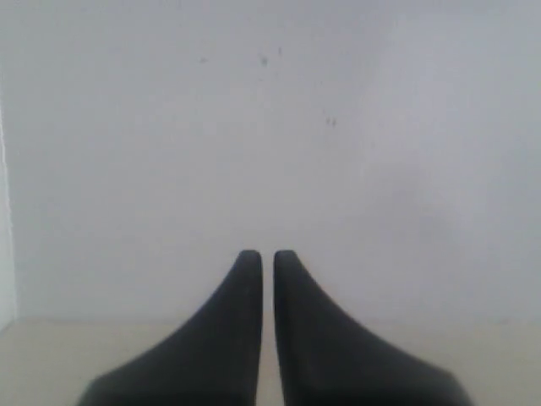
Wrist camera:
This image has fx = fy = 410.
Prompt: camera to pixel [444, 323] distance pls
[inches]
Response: 25.9

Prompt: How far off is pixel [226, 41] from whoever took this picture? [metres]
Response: 0.533

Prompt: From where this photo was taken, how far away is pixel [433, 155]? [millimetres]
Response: 580

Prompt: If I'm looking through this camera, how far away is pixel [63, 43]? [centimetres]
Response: 54.3

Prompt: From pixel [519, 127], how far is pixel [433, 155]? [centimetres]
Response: 11.8

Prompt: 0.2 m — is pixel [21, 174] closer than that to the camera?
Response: no

